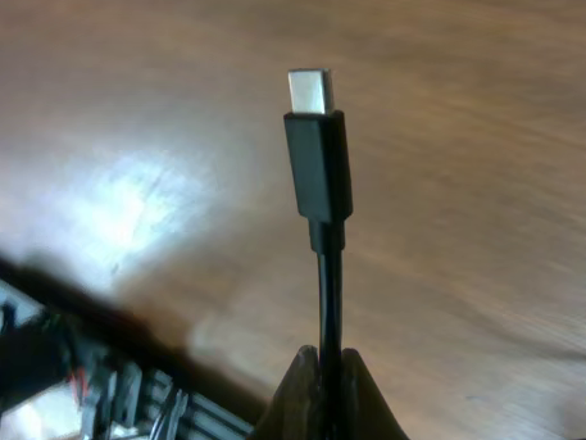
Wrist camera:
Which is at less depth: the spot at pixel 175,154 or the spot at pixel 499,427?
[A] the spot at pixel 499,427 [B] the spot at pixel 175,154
[A] the spot at pixel 499,427

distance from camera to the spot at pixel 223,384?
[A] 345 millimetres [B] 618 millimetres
[A] 345 millimetres

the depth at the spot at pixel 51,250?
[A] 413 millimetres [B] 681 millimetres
[A] 413 millimetres

